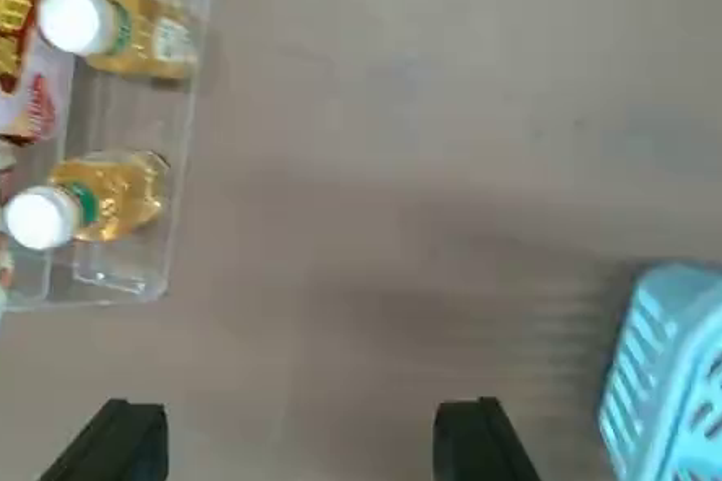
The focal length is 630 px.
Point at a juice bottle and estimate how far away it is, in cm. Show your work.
Location: (100, 195)
Endpoints: (82, 158), (93, 240)
Apparent span = √((93 - 82)² + (240 - 158)²) = 83 px
Physical span ≈ 6.4 cm
Depth = focal length × physical span / apparent span = 630 × 6.4 / 83 = 48.6 cm
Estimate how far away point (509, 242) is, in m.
0.54
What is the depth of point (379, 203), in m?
0.55
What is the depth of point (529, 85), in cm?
51.8
